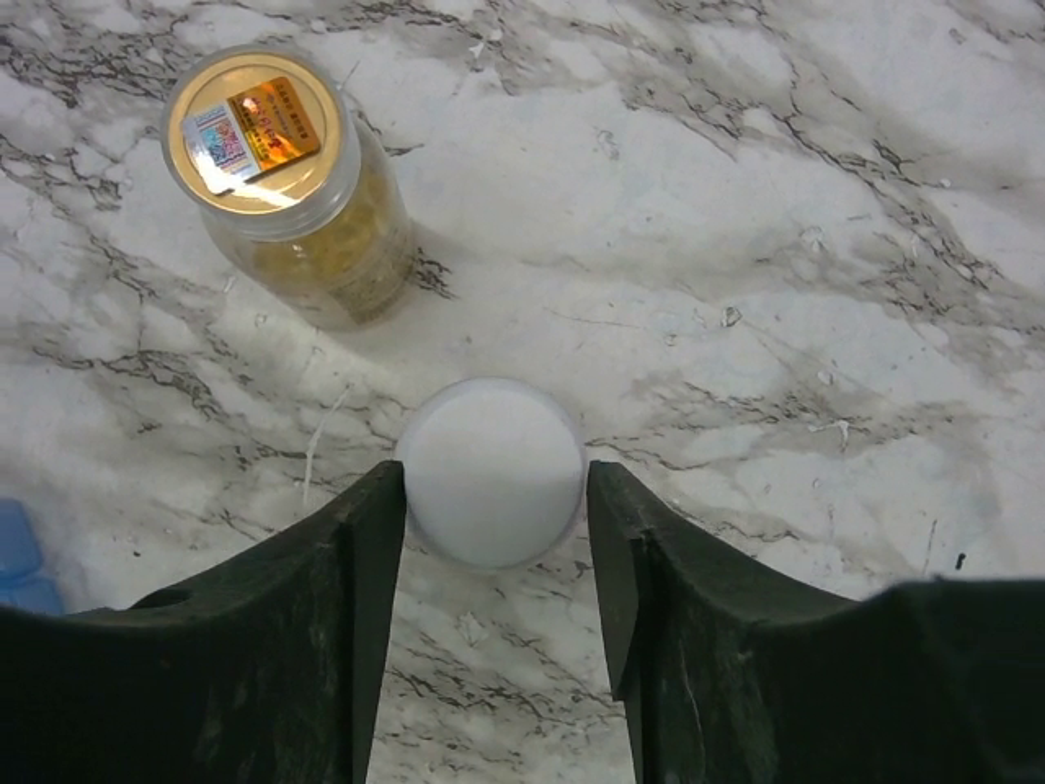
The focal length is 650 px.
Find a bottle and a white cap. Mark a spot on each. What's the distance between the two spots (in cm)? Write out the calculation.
Bottle: pixel (288, 175), depth ≈ 13.4 cm
White cap: pixel (492, 456), depth ≈ 14.0 cm
Gap in the image plane ≈ 7.3 cm
Depth gap = 14.0 - 13.4 = 0.6 cm
Straight-line distance = √(gap in the image plane² + depth gap²) = √(7.3² + 0.6²) = 7.3 cm
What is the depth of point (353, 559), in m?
0.101
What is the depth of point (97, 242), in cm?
22.4
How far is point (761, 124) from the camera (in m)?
0.245
